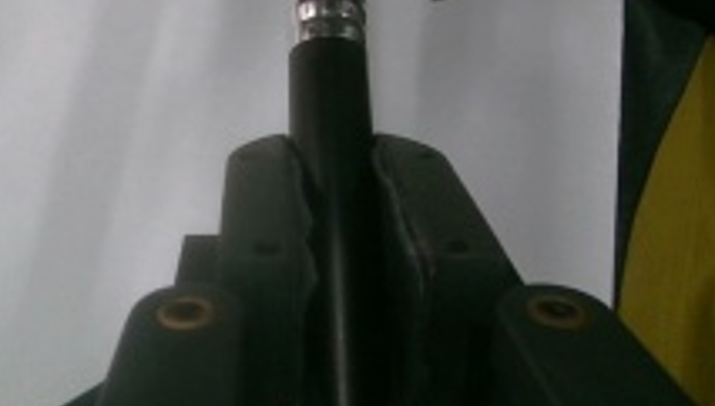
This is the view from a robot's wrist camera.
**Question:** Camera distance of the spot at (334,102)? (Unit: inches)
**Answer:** 3.6 in

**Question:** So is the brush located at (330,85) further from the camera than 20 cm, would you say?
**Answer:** no

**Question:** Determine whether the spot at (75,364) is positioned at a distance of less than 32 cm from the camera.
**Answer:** yes

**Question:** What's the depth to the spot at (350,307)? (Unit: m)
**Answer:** 0.085 m

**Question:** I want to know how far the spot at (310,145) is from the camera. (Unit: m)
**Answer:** 0.090 m

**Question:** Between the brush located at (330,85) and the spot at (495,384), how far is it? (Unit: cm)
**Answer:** 4.1 cm

